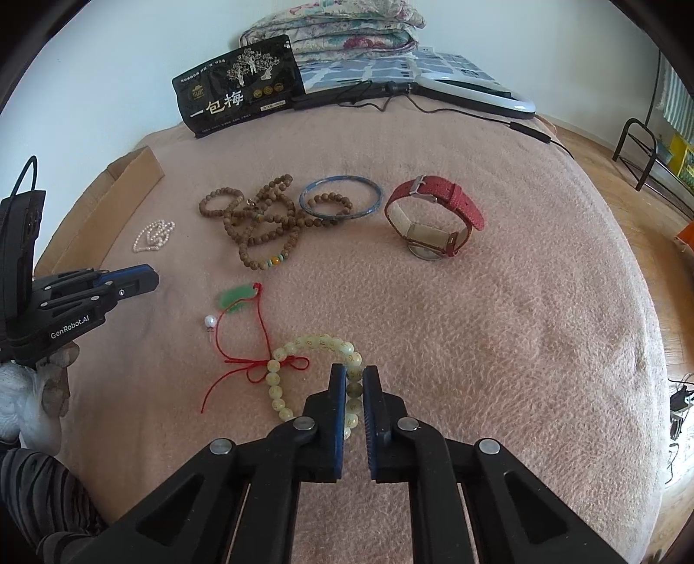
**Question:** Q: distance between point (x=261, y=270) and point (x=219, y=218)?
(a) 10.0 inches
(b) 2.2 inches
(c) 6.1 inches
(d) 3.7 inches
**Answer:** (d) 3.7 inches

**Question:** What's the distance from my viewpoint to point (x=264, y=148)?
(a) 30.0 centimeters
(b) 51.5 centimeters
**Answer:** (a) 30.0 centimeters

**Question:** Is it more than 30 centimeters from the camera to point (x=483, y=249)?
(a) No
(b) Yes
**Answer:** (a) No

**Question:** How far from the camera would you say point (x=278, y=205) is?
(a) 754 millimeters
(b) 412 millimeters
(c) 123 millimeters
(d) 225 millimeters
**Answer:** (d) 225 millimeters

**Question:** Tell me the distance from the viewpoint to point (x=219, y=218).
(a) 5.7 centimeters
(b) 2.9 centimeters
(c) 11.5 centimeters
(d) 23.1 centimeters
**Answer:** (d) 23.1 centimeters

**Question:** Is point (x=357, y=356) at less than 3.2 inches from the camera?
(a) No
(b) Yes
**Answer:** (a) No

